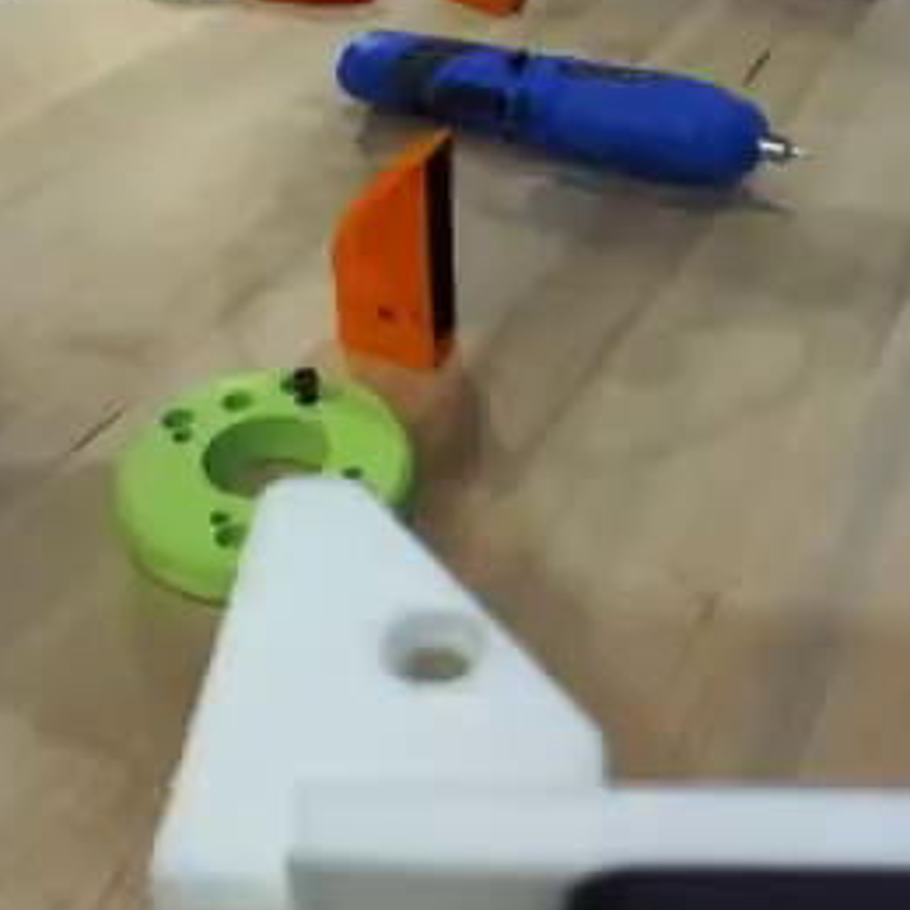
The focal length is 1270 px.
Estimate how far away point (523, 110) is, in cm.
57.1
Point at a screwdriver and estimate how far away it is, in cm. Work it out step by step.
Pixel: (547, 110)
Endpoints: (337, 74), (794, 148)
Apparent span = sqrt((794 - 337)^2 + (148 - 74)^2) = 463 px
Actual span ≈ 21.6 cm
Depth = focal length * actual span / apparent span = 1270 * 21.6 / 463 = 59.2 cm
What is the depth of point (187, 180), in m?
0.56
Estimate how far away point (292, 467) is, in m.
0.41
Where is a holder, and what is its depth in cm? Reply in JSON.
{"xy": [183, 516], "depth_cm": 36.6}
